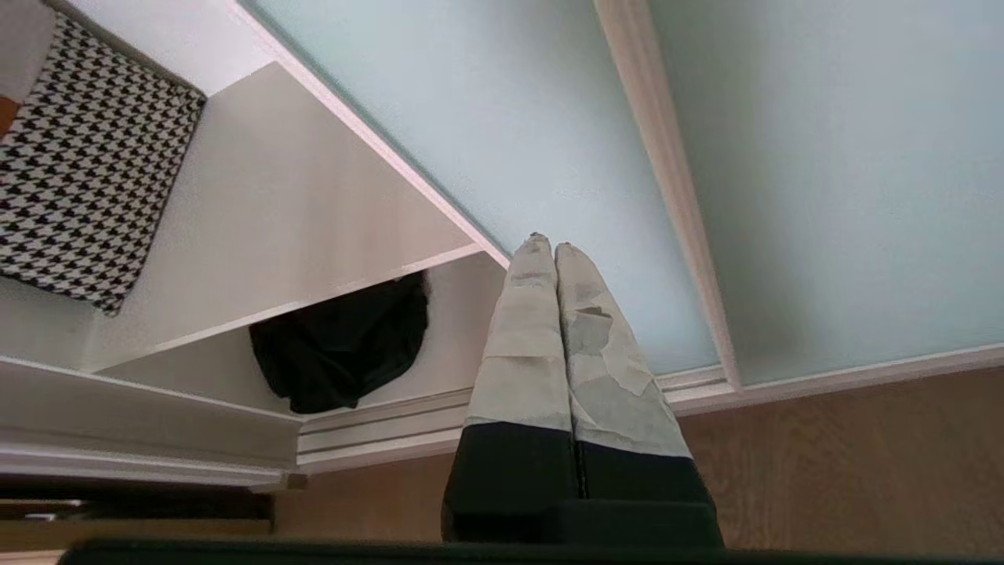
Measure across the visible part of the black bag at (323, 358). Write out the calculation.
Actual span ≈ 35.0 cm
Edges: (266, 377), (426, 326)
Span in the image = sqrt((426 - 266)^2 + (377 - 326)^2) = 168 px
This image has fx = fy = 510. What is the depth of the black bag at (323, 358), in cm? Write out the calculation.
Depth = focal length * actual span / span in the image = 510 * 35.0 / 168 = 106.2 cm
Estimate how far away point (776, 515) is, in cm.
77.4
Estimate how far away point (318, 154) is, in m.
0.705
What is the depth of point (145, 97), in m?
0.803
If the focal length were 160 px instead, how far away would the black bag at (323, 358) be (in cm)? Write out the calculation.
Depth = focal length * actual span / span in the image = 160 * 35.0 / 168 = 33.3 cm
